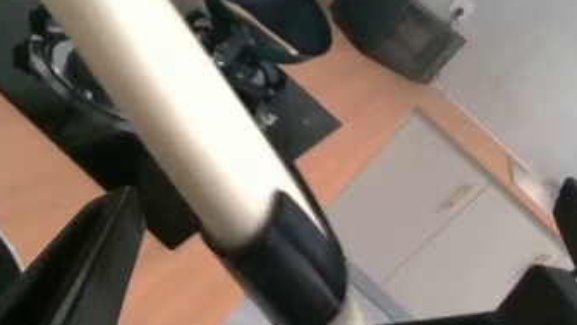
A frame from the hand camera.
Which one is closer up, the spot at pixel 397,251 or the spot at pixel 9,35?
the spot at pixel 9,35
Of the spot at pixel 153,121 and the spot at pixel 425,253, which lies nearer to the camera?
the spot at pixel 153,121
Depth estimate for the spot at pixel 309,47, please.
1.087 m
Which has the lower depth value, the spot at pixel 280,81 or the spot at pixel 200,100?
the spot at pixel 200,100
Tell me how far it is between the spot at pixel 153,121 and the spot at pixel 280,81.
0.944 m
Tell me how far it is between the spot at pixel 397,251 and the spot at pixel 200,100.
1.793 m
